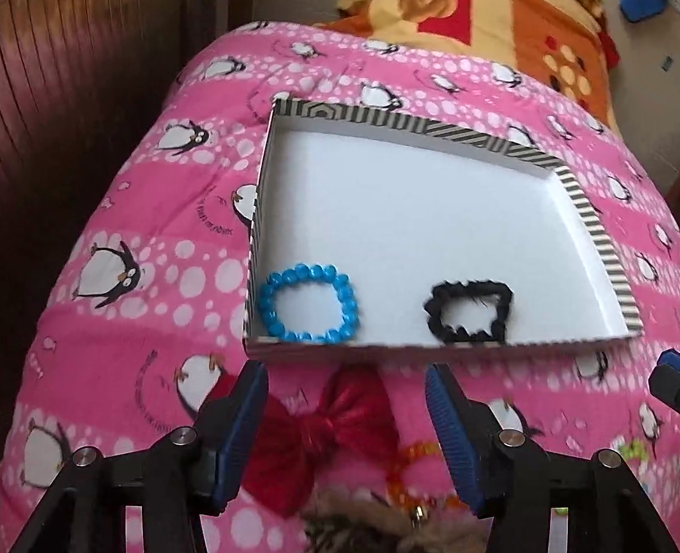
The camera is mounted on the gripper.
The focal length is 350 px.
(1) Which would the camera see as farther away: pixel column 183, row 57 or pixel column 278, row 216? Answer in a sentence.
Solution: Depth comparison of pixel column 183, row 57 and pixel column 278, row 216: the farther is pixel column 183, row 57.
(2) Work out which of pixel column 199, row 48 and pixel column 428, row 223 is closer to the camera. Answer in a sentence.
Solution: Looking at pixel column 199, row 48 and pixel column 428, row 223, the camera sits closer to pixel column 428, row 223.
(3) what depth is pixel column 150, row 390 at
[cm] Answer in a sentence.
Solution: Pixel column 150, row 390 appears at a camera distance of 17.5 centimetres.
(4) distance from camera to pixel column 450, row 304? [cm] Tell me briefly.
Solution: Pixel column 450, row 304 is at a depth of 24.2 centimetres.
